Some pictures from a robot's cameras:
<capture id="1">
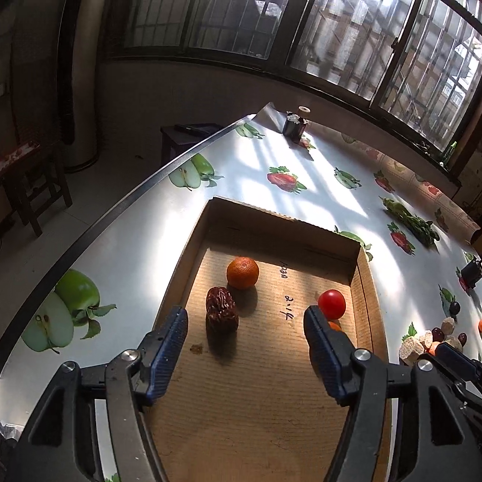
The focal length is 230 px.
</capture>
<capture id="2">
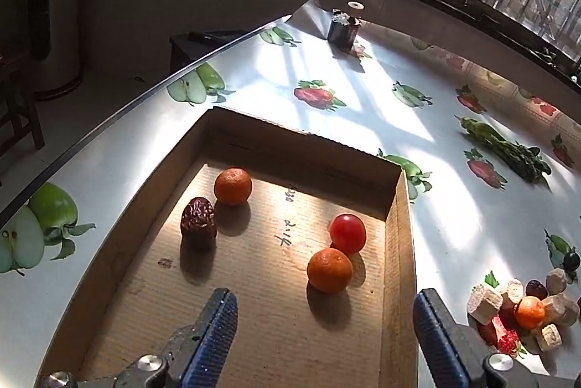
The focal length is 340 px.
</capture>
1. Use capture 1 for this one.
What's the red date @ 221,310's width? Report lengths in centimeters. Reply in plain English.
The estimated width of the red date @ 221,310 is 2.5 cm.
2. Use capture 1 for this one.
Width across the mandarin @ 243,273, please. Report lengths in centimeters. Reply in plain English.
The mandarin @ 243,273 has a width of 3.1 cm.
